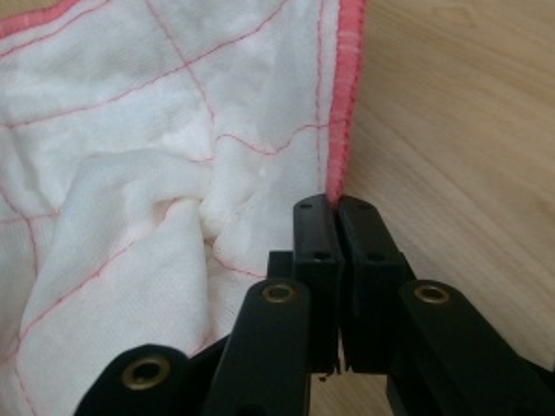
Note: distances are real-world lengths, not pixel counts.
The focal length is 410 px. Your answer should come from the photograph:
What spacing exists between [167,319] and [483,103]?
13.7cm

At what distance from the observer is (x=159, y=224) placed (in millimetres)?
122

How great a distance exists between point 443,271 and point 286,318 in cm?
7.9

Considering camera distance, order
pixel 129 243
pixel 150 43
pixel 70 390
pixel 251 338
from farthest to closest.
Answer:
1. pixel 150 43
2. pixel 129 243
3. pixel 70 390
4. pixel 251 338

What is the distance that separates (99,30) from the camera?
16.1cm

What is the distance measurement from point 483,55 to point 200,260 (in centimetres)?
14.3

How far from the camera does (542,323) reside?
114 mm

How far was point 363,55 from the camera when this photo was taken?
177 mm

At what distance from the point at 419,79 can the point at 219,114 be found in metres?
0.08

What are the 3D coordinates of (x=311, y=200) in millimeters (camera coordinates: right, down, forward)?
(8, -2, 100)

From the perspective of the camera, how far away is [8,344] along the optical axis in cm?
13.1

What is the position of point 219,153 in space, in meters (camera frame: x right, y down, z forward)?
(-0.020, -0.019, 0.144)

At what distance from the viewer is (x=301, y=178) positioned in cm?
11.8

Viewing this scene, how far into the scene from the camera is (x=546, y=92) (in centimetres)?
15.1

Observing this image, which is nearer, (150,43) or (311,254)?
(311,254)

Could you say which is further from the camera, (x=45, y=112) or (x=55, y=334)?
(x=45, y=112)

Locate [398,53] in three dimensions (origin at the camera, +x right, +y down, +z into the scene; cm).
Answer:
(5.3, -6.7, 17.4)

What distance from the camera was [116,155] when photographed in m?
0.14

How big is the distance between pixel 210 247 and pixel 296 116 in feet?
0.16

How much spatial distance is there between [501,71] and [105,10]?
0.16 m

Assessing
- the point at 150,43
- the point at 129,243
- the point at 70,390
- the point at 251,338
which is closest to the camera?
the point at 251,338

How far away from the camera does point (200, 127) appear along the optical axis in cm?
15.9

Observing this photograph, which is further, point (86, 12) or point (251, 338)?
point (86, 12)
